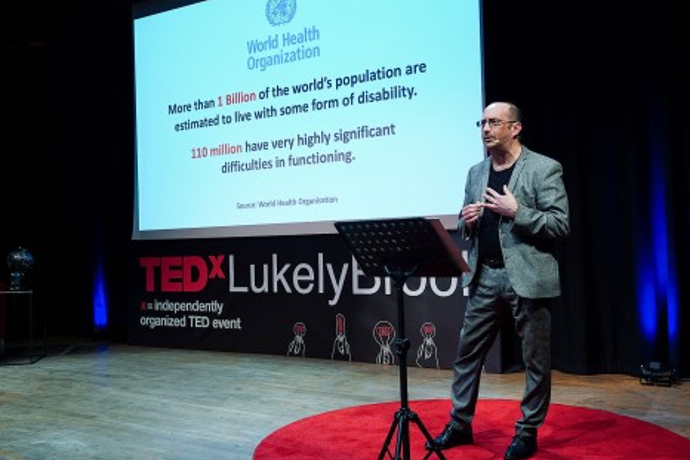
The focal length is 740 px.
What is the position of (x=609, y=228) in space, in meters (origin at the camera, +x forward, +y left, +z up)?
(5.09, -1.81, 0.01)

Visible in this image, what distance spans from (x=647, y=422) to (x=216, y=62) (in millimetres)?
4444

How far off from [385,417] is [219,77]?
144 inches

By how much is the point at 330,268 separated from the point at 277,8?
7.19 ft

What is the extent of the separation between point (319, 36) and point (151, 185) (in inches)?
85.9

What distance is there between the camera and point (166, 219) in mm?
6696

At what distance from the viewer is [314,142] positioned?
228 inches

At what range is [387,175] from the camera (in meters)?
5.46

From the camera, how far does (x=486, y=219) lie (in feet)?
10.4

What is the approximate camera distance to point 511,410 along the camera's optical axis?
396 centimetres

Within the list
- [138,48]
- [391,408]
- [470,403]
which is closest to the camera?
[470,403]

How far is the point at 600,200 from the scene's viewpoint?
5125 mm

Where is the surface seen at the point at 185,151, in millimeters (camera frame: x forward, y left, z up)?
(6555, 1429, 705)

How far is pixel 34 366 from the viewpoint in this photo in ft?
19.4

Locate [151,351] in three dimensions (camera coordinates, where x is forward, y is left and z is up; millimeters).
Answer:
(6690, 1771, -1112)

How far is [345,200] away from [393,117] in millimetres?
724

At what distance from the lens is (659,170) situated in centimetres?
494

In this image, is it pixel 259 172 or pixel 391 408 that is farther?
pixel 259 172

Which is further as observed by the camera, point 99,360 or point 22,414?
point 99,360

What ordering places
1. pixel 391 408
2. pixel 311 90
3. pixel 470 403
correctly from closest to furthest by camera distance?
pixel 470 403 → pixel 391 408 → pixel 311 90

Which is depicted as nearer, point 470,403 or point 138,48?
point 470,403

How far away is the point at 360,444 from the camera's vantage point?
331 centimetres

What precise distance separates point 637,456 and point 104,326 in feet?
19.4
